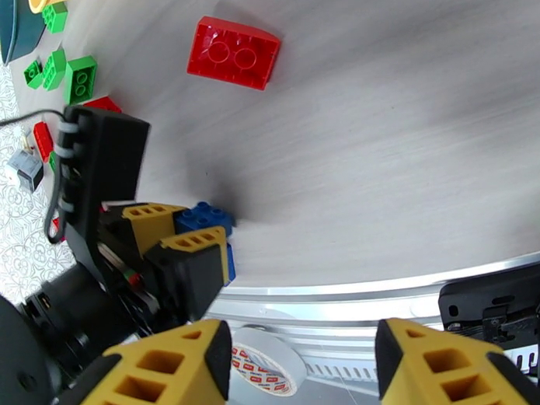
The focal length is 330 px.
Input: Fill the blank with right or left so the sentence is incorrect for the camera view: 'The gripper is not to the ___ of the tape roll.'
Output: Right
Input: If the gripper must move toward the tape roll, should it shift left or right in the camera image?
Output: Left
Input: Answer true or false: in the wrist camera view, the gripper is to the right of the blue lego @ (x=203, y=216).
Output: True
